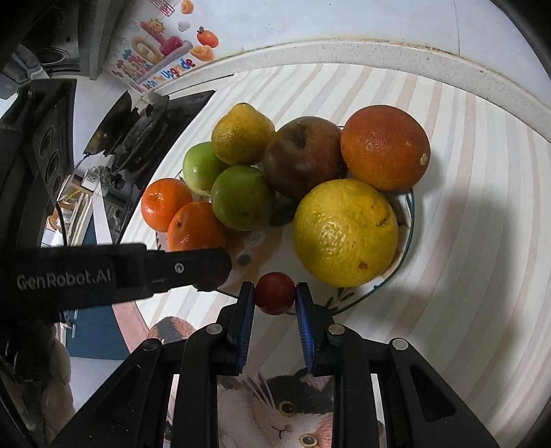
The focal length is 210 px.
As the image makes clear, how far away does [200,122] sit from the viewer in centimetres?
34.6

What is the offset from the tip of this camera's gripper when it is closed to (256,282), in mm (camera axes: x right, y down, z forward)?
(-16, 3, 42)

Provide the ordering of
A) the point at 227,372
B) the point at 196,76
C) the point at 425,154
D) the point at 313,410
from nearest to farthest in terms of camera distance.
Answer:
the point at 227,372 → the point at 425,154 → the point at 313,410 → the point at 196,76

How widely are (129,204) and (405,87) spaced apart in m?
0.528

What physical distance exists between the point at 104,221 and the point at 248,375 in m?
0.581

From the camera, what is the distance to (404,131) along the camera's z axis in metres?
0.086

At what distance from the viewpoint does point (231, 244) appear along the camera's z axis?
0.202m

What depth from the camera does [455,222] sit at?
12.1 centimetres

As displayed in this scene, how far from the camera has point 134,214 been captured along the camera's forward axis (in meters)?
0.363

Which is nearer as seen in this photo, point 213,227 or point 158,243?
point 213,227

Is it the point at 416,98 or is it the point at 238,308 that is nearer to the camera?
the point at 238,308

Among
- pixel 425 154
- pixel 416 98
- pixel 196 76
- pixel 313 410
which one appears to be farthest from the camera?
pixel 196 76

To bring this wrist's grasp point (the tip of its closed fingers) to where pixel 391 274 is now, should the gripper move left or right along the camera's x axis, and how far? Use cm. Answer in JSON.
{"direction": "right", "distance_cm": 6.9}

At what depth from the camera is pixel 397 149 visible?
88 millimetres

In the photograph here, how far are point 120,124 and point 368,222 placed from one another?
87.1 cm

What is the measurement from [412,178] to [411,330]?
10.3 centimetres

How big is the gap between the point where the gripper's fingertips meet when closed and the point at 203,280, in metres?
0.046

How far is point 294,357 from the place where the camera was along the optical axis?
0.149 m

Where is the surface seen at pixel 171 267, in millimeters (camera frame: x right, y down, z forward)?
(-49, 16, 93)

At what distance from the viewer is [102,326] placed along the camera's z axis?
103.2 centimetres

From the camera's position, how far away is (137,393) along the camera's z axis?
0.039 m

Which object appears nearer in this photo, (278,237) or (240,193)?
(240,193)

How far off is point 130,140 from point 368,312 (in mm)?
685

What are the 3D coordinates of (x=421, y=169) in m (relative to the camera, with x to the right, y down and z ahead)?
(0.080, -0.036, 0.092)

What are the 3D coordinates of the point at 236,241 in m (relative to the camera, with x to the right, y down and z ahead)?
(-0.036, 0.006, 0.201)

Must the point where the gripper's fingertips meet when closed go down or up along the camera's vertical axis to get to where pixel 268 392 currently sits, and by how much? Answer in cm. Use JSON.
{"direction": "down", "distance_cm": 9.9}

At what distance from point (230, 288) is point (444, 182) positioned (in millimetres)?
201
